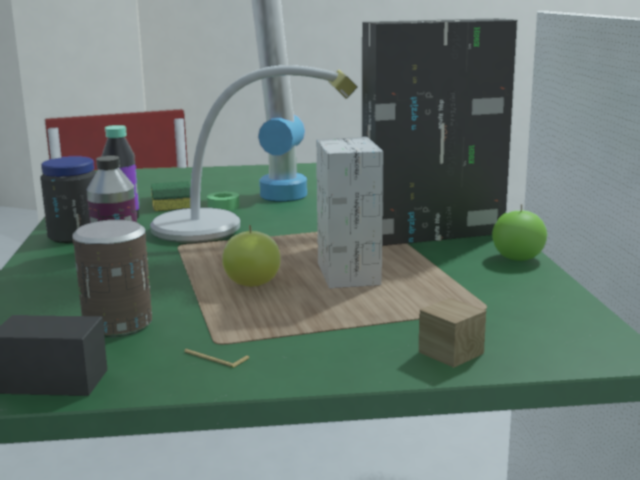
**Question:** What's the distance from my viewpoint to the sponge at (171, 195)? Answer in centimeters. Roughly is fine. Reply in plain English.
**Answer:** The sponge at (171, 195) sits about 133 centimeters away.

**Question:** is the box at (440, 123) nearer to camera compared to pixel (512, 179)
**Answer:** Yes

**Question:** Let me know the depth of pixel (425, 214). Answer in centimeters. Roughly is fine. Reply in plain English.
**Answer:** It's roughly 113 centimeters from the lens.

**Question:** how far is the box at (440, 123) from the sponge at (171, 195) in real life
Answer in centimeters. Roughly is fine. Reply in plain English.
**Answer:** Close to 48 centimeters.

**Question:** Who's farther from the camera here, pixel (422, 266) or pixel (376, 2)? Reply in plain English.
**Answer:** Looks like pixel (376, 2).

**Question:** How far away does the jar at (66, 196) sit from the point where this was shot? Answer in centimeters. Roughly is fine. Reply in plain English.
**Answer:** Close to 114 centimeters.

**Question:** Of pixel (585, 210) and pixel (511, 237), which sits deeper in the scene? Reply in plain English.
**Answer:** Probably pixel (585, 210).

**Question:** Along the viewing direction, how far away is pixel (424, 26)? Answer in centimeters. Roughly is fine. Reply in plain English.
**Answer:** 105 centimeters or so.

